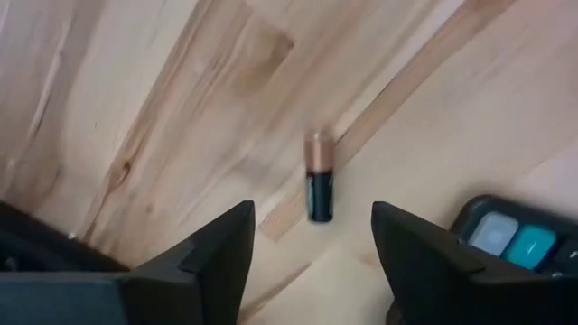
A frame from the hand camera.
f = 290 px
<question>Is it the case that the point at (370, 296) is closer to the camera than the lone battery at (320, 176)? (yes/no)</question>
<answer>No</answer>
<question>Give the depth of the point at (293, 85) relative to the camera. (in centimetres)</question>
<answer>About 13.8 centimetres</answer>
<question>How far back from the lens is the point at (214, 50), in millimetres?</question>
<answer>About 132 millimetres</answer>
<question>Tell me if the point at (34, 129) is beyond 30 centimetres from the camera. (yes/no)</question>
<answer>No</answer>
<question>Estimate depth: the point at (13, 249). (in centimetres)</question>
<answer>About 16.8 centimetres</answer>
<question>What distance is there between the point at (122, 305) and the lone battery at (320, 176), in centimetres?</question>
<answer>About 12.2 centimetres</answer>
